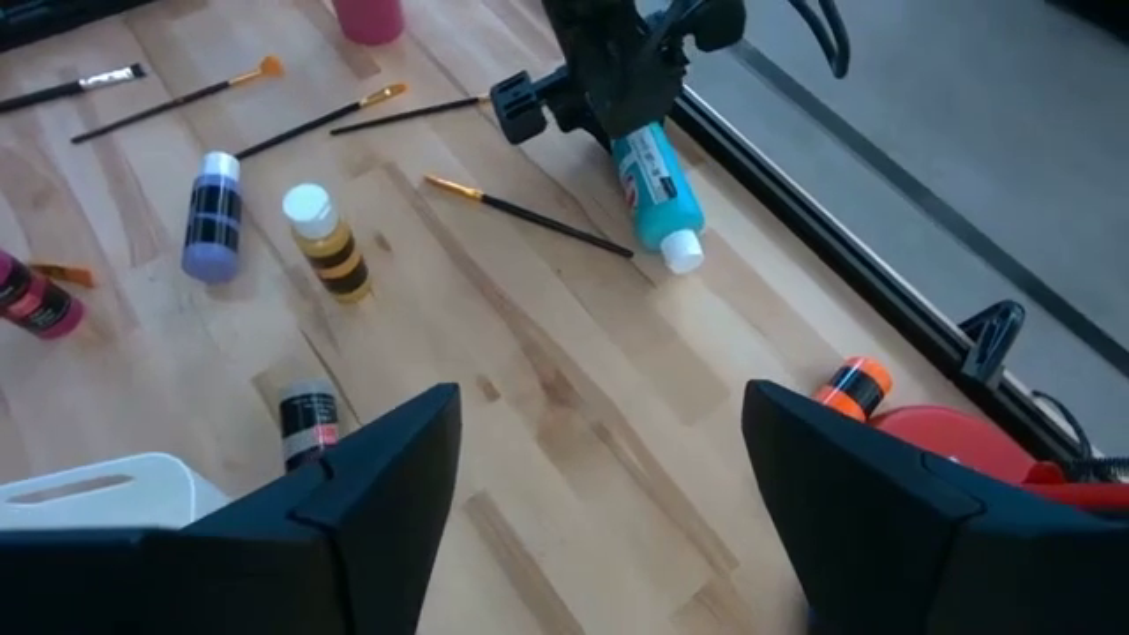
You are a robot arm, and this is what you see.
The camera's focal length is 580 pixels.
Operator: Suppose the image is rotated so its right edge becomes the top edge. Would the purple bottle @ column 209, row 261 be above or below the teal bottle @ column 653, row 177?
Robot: Below
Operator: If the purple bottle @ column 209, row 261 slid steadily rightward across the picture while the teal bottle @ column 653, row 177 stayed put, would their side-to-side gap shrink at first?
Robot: Yes
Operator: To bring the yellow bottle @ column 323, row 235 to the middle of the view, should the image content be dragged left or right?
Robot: Right
